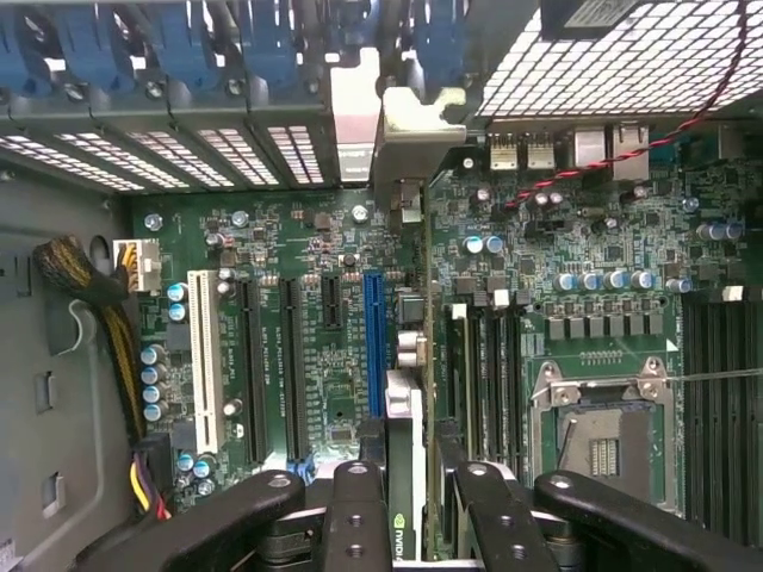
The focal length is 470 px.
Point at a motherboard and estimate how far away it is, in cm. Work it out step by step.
Position in the image: (281, 315)
Edge pixels: (141, 329), (692, 334)
Size in pixels = sqrt((692 - 141)^2 + (334 - 329)^2) = 551 px
Physical size ≈ 28.1 cm
Depth = focal length * physical size / size in pixels = 470 * 28.1 / 551 = 24.0 cm
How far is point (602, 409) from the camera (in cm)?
24.1
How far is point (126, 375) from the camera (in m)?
0.219
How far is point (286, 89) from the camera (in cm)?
12.4
